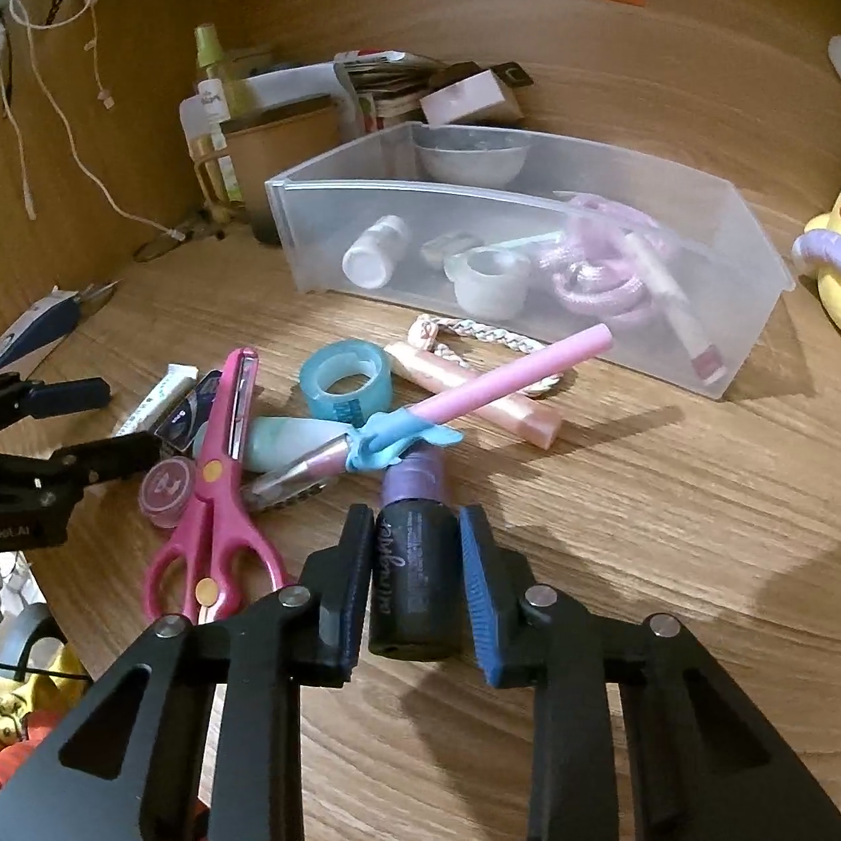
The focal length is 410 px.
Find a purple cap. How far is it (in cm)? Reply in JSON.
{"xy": [418, 475], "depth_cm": 12.5}
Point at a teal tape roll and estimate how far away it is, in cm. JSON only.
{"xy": [347, 358], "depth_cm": 18.2}
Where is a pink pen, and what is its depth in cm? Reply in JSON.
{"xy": [277, 487], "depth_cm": 14.1}
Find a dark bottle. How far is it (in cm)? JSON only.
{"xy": [418, 592], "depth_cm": 10.1}
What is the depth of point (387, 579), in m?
0.10
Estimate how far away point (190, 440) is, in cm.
16.6
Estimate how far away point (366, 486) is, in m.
0.15
